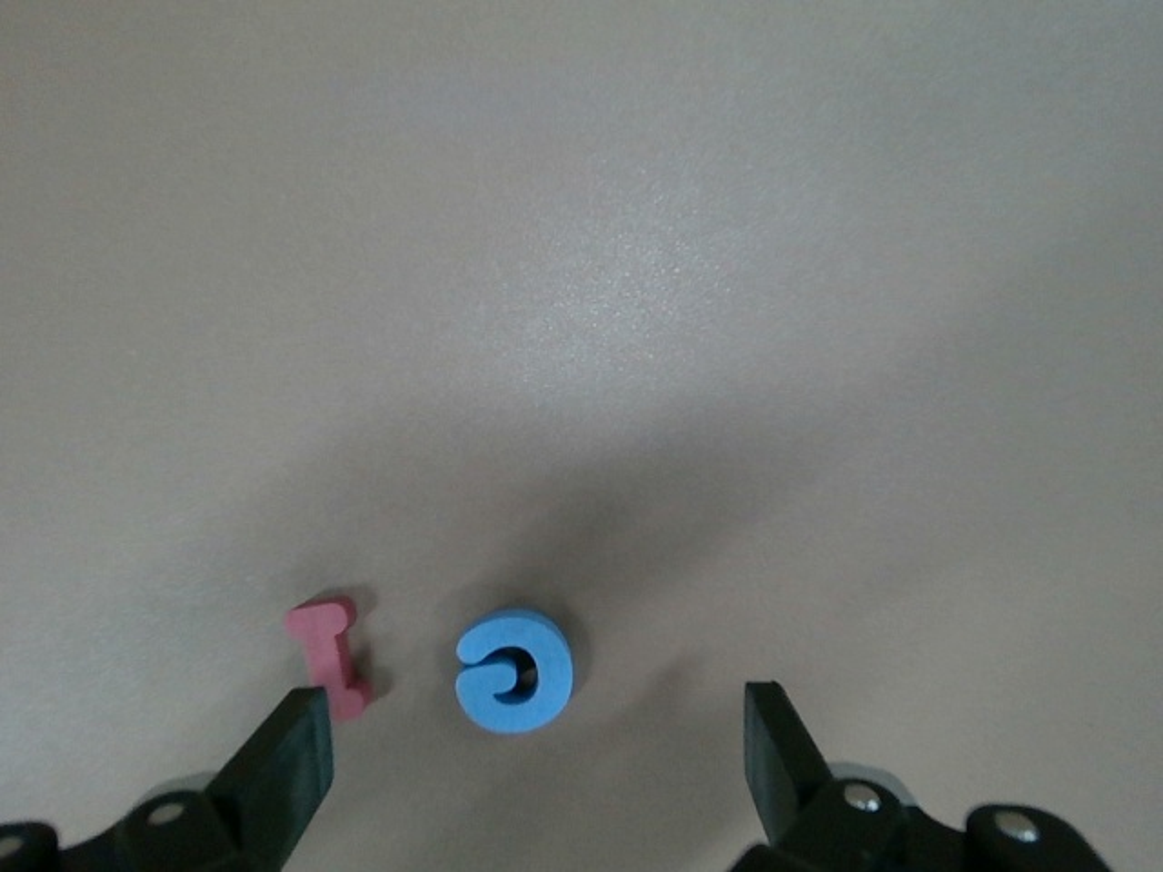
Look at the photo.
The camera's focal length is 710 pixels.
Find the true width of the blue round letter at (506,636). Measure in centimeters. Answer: ~2.9 cm
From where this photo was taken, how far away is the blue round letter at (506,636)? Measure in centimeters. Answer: ~18.5 cm
